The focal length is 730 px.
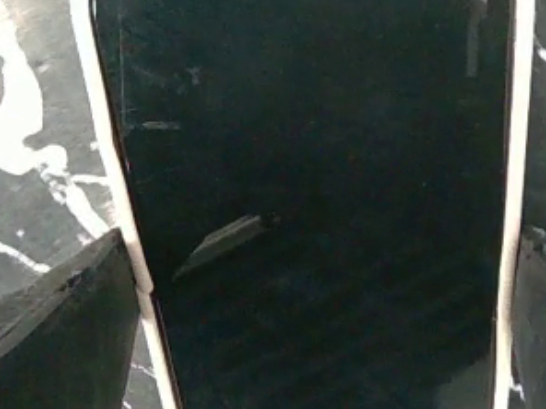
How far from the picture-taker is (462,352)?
15.0 cm

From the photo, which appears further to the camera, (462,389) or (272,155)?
(462,389)

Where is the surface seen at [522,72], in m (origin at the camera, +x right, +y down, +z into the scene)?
(0.044, -0.023, 0.123)

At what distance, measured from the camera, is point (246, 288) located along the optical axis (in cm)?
15.0

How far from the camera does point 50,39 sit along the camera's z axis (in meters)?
0.145

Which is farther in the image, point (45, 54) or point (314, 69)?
point (45, 54)

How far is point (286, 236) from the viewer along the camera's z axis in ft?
0.467

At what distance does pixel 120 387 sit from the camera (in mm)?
133

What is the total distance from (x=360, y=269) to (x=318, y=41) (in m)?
0.047

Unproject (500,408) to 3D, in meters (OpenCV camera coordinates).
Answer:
(0.050, 0.044, 0.156)

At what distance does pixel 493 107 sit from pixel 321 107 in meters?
0.030

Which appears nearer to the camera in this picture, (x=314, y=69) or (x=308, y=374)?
(x=314, y=69)

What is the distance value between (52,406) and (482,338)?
0.086m

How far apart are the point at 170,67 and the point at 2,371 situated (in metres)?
0.061

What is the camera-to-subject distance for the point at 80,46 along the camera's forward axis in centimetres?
13.5

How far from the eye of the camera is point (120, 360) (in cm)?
13.4

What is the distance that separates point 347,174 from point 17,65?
0.232ft

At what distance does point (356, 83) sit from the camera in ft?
0.411

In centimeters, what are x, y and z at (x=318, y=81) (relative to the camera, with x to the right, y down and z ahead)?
(0.8, -2.2, 12.6)

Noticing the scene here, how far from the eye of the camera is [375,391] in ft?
0.519
